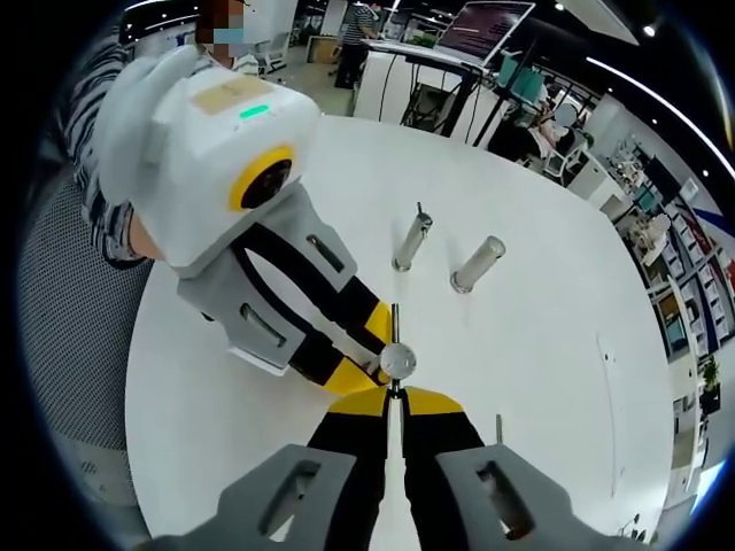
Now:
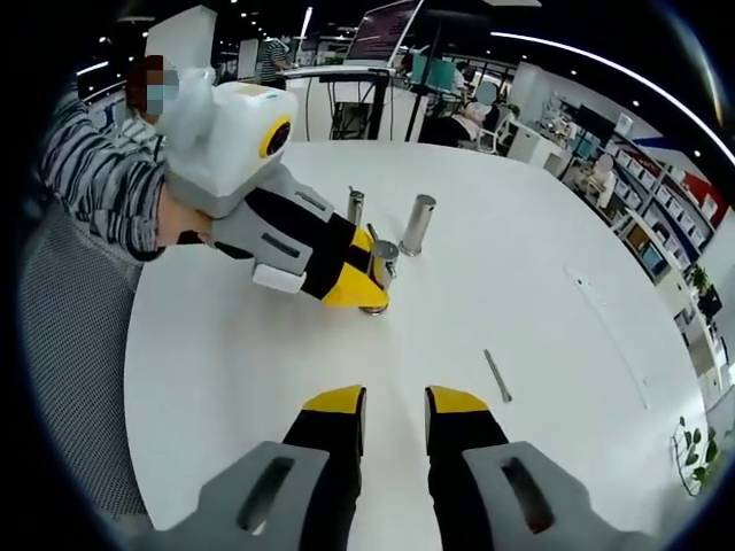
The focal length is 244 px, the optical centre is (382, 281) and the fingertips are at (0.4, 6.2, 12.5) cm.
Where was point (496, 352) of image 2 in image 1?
[506, 418]
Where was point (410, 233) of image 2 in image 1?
[468, 269]
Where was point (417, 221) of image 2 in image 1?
[479, 261]
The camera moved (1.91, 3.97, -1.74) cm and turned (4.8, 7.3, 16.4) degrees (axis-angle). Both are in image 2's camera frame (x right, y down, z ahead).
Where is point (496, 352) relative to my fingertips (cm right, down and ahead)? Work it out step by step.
Same point in image 1: (506, 418)
Lens distortion: too large to triangulate
Depth by eye ~ 19.7 cm
Right of the camera ~ 10.3 cm
Down from the camera ~ 6.5 cm
Offset = (right, down, depth) - fingertips = (10.3, 6.5, 19.7) - (0.4, 6.2, 12.5) = (9.9, 0.3, 7.2) cm
Would the fingertips close on that exact spot? no
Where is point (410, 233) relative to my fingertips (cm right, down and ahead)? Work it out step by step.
Same point in image 1: (468, 269)
Lens distortion: small
With the camera's turn undone = (468, 269) rotated by (-4.8, -7.3, -16.4) degrees = (431, 271)
Shift in y = 271 - 233 = 38 px
Pixels from centre = 271 - 281 = -10 px
Depth = (focal length * move down - pixels from centre * move ahead) / shift = (244 * 3.97 - (-10) * (-1.74)) / 38 = (968.68 - 17.4) / 38 = 951.28 / 38 = 25.0 cm
Right of the camera = (x - centre x) * depth / focal length = (410 - 382) * 25.0 / 244 = 2.9 cm
Down from the camera = (y - centre y) * depth / focal length = (233 - 281) * 25.0 / 244 = -4.9 cm
Offset = (right, down, depth) - fingertips = (2.9, -4.9, 25.0) - (0.4, 6.2, 12.5) = (2.5, -11.1, 12.5) cm
Would the fingertips close on that exact spot? no
